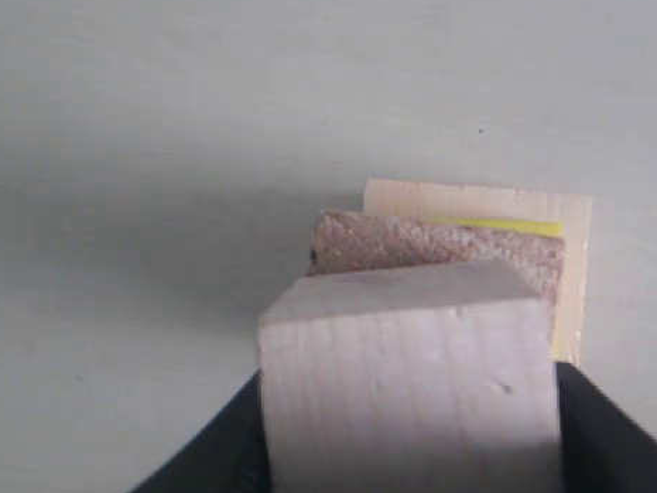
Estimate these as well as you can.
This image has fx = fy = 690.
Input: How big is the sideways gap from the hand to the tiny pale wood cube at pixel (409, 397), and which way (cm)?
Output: 0.2 to the left
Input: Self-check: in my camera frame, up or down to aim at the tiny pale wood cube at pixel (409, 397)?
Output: up
